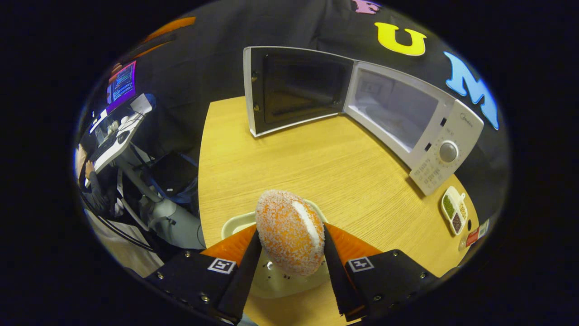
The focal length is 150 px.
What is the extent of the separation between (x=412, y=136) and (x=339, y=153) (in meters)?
0.26

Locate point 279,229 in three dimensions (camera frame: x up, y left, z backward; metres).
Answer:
(-0.058, 0.009, -0.109)

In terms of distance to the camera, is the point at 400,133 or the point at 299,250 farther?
the point at 400,133

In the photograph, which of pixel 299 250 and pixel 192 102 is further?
pixel 192 102

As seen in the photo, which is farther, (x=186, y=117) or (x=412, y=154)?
(x=186, y=117)

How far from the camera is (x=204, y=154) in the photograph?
0.999 ft

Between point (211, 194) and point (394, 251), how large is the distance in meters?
0.27

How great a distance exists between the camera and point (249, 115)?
299mm

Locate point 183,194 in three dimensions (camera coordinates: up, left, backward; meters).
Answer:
(-0.176, 0.595, -0.634)

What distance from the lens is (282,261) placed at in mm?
97

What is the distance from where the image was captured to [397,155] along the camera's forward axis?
31.3cm

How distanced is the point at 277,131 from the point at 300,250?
0.33 meters

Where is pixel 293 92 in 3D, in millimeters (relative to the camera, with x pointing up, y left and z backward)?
(202, -8, -305)

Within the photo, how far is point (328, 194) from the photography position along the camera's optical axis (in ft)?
0.80

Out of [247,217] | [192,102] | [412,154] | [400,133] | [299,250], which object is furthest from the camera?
[192,102]

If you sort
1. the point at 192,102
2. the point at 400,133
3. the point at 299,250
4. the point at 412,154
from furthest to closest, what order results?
the point at 192,102 → the point at 400,133 → the point at 412,154 → the point at 299,250

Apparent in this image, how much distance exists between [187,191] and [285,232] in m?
0.78

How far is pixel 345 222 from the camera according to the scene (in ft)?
0.67

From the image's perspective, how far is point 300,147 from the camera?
1.079 feet

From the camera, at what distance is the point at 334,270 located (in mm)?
70

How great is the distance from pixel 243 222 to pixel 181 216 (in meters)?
1.25

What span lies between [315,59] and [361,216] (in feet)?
1.29

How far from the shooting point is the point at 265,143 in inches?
13.15
